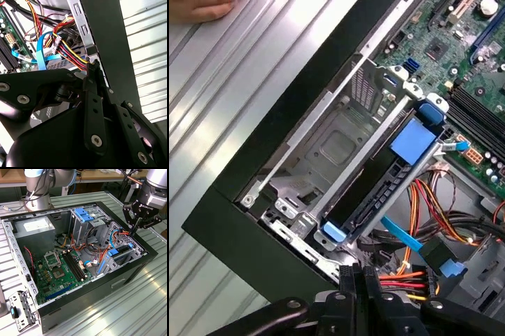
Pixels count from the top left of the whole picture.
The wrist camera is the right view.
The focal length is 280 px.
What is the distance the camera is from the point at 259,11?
1.176 ft

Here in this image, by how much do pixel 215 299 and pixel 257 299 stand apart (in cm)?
5.6

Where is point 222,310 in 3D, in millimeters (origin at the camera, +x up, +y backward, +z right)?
(-188, -361, -152)

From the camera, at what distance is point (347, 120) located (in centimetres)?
34.8

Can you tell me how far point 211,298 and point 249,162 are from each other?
276mm

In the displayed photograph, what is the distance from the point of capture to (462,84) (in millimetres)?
326

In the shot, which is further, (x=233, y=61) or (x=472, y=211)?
(x=233, y=61)

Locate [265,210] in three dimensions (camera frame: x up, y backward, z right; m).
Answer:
(-0.028, -0.184, -0.048)

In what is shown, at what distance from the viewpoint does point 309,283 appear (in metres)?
0.179

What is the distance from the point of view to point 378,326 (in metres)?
0.096

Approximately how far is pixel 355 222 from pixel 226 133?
0.792 ft

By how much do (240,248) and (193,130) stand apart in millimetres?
244

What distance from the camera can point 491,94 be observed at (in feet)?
1.065

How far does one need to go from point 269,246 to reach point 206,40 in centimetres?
31.1

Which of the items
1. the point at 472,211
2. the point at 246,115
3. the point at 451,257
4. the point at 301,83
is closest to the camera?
the point at 451,257

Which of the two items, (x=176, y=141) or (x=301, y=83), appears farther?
(x=176, y=141)

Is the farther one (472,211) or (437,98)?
(472,211)

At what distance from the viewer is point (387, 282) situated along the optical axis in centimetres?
16.6

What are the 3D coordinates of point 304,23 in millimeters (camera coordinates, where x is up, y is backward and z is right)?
(185, -355, -42)

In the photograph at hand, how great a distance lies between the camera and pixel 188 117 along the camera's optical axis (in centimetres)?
36.4

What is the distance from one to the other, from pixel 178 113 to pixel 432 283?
0.361m

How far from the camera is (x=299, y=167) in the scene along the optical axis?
35.0cm

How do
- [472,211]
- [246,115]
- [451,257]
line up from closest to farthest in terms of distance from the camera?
[451,257], [472,211], [246,115]
